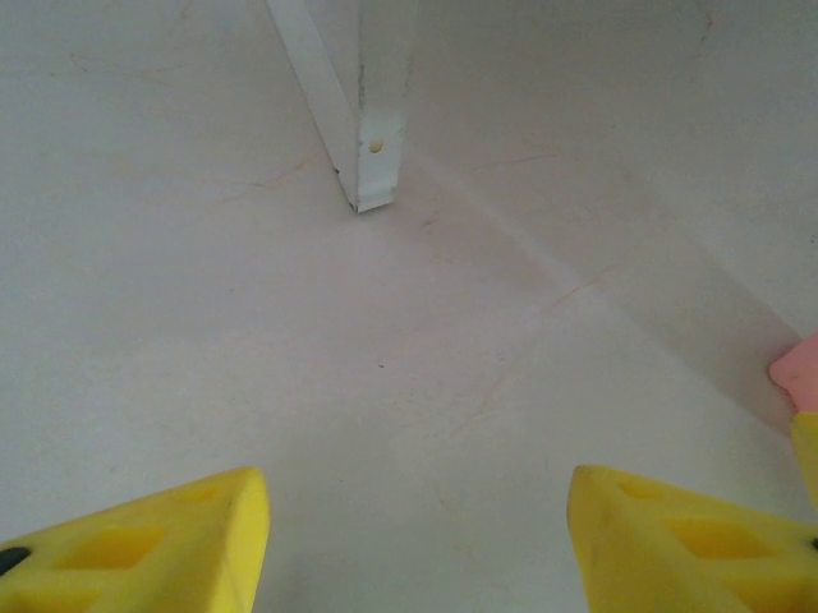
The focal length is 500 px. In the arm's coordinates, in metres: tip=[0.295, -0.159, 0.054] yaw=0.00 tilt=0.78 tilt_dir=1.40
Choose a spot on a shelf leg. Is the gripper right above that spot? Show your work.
Shelf leg: pixel (371, 141)
Where the gripper would land: (392, 486)
Error right in the image ~ -0.010 m
Error up in the image ~ 0.075 m
Image right, in the arm's axes = (cos(yaw), sin(yaw)) = (cos(0.00), sin(0.00)) = (1.000, 0.000)
Image up, in the arm's axes = (-sin(yaw), cos(yaw)) = (0.000, 1.000)
Move = error right * image right + error up * image up = -0.010 * (1.000, 0.000) + 0.075 * (0.000, 1.000) = (-0.010, 0.075) m
New position = tip + move = (0.295, -0.159) + (-0.010, 0.075) = (0.285, -0.084) m
Length of the move = sqrt((-0.010)**2 + 0.075**2) = 0.076 m
Lined up (within 0.02 m)? 0.076 >= 0.02, so no
